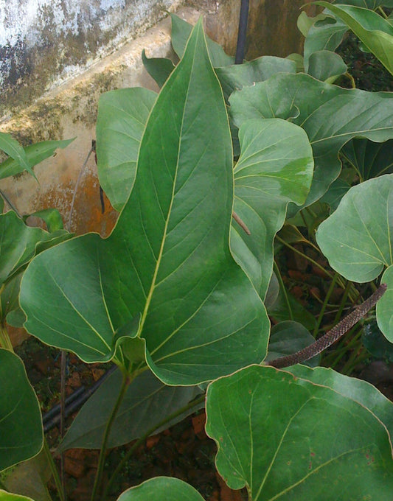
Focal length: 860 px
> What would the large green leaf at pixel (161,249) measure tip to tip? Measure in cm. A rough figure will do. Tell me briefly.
34 cm.
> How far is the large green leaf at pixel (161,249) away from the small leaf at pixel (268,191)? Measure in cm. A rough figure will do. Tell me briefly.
Roughly 22 cm in a straight line.
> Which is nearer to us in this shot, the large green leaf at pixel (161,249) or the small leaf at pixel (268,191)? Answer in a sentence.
It looks like the large green leaf is nearer.
